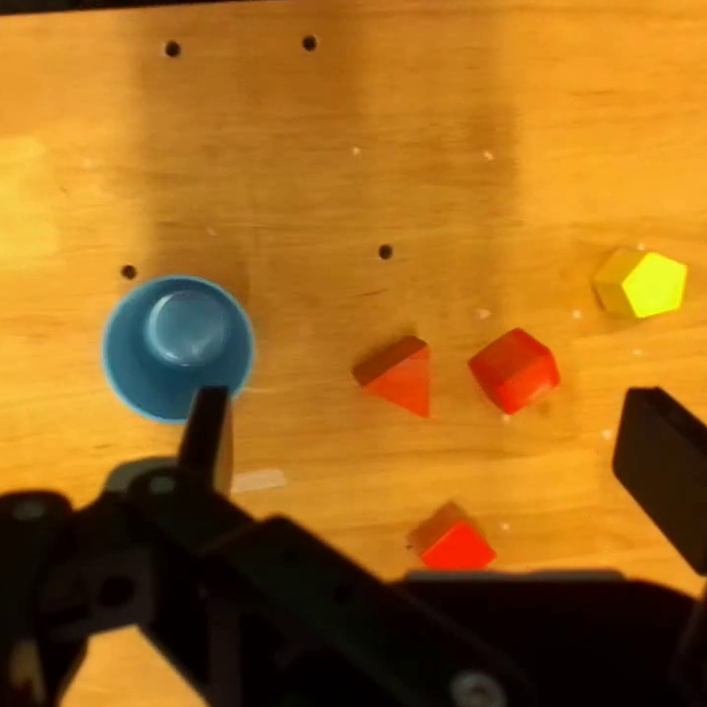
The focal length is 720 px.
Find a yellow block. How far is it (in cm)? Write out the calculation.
Pixel: (637, 281)
Edge pixels: (635, 316), (643, 252)
Apparent size = √((643 − 635)² + (316 − 252)²) = 64 px
Real size ≈ 3.9 cm
Depth = focal length × real size / apparent size = 720 × 3.9 / 64 = 43.9 cm
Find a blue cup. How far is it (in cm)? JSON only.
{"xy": [179, 342], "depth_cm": 45.9}
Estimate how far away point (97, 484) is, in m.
0.47
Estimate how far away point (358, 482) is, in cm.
48.5
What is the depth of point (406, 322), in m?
0.47
